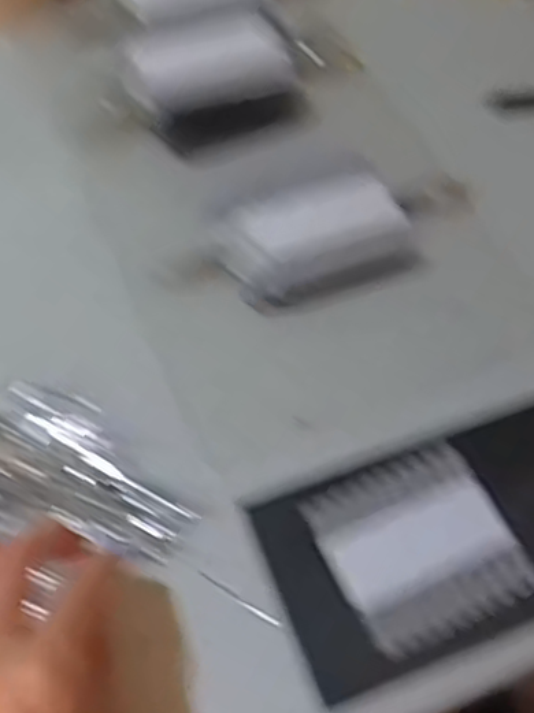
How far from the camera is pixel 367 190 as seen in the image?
52.3 cm

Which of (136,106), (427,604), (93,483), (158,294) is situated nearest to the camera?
(427,604)

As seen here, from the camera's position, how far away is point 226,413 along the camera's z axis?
456 mm

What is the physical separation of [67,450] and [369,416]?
5.81 inches

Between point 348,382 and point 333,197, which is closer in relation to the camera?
point 348,382

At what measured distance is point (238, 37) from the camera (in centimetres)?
58.2

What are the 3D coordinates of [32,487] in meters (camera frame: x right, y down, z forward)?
(-0.110, 0.062, 0.433)

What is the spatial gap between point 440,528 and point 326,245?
17.6 cm

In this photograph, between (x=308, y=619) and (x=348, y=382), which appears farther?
(x=348, y=382)

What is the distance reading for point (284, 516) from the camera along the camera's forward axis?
1.393 ft

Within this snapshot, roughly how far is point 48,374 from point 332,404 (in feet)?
0.477

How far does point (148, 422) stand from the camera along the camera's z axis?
0.455 metres

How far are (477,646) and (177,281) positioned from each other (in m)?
0.246

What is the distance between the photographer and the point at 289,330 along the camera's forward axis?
0.482 meters

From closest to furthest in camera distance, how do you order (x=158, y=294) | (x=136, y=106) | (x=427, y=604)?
(x=427, y=604) → (x=158, y=294) → (x=136, y=106)

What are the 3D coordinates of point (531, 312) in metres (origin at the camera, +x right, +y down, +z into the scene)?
(0.143, -0.023, 0.486)

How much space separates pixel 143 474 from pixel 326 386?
10.1 centimetres

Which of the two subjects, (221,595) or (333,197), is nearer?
(221,595)

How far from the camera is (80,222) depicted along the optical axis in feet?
1.721

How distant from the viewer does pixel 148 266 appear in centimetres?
51.1

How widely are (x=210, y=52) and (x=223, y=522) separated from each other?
30.5 cm

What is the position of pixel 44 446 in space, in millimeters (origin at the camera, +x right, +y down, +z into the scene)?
(-107, 44, 445)

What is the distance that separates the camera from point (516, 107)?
0.591 m
